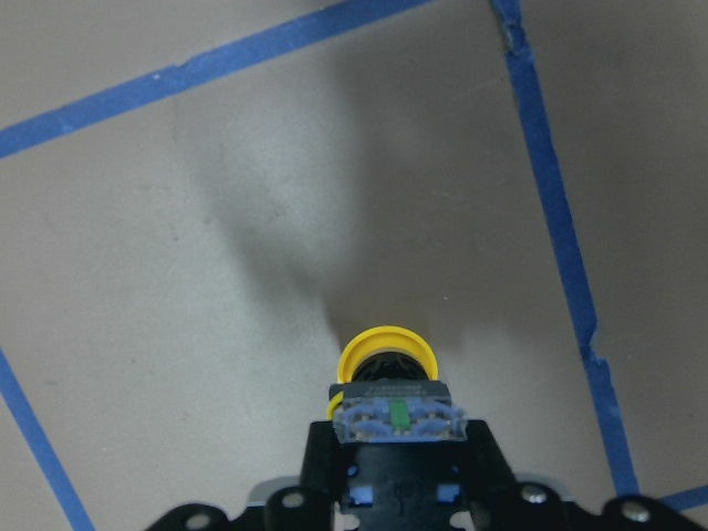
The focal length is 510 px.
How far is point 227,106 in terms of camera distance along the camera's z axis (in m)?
0.196

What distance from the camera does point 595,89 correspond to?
193 millimetres

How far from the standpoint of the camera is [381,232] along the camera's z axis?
0.206m

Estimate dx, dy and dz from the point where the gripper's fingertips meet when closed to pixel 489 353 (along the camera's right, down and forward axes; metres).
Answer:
(0.044, -0.021, 0.057)

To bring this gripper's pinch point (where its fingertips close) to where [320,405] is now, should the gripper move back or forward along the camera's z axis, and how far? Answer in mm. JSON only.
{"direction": "forward", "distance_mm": 63}

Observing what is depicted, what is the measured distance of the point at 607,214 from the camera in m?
0.203

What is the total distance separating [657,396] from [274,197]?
0.600 feet

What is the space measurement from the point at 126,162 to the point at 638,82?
198 mm

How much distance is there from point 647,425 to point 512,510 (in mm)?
150

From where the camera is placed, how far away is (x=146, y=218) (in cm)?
20.6

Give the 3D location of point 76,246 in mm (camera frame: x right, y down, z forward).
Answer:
(-114, -9, 209)

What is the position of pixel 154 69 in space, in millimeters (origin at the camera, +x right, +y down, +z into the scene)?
(-76, -75, 193)

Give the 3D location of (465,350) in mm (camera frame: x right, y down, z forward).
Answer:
(46, 35, 217)

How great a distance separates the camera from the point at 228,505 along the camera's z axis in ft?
0.770

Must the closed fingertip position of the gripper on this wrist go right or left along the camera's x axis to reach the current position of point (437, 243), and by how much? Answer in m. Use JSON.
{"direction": "right", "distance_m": 0.020}

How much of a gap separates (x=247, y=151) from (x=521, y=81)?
4.23 inches

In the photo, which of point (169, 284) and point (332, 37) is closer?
point (332, 37)

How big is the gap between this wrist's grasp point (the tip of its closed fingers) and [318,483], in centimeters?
4.5

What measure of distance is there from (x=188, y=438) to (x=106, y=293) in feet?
0.238

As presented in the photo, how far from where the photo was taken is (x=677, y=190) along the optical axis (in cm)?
20.1

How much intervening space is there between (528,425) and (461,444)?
0.332ft

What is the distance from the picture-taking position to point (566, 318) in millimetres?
213

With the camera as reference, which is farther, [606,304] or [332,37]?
[606,304]

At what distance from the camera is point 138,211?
0.205 meters
